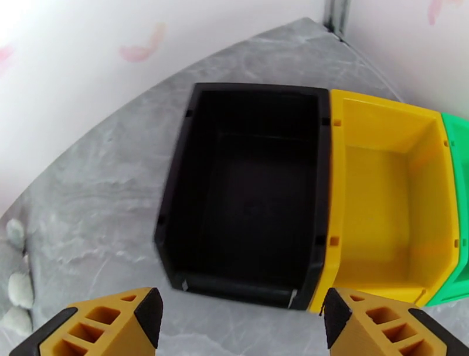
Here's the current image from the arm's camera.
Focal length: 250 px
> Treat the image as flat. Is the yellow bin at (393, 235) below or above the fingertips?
In the image, the yellow bin at (393, 235) is above the fingertips.
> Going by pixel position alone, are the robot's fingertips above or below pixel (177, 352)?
The robot's fingertips appear above pixel (177, 352) in the image.
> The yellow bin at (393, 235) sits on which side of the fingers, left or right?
Easy: right.
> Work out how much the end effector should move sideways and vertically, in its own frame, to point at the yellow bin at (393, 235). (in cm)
The sideways and vertical offset from the gripper's axis to the yellow bin at (393, 235) is 15.4 cm to the right and 6.3 cm down.
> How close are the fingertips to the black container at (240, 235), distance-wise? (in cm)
14.6 cm from the fingertips.
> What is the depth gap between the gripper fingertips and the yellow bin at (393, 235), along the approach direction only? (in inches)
Something like 4.1 in.
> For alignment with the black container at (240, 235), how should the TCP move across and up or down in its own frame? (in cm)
Move the gripper 0.2 cm to the left and 7.1 cm down.
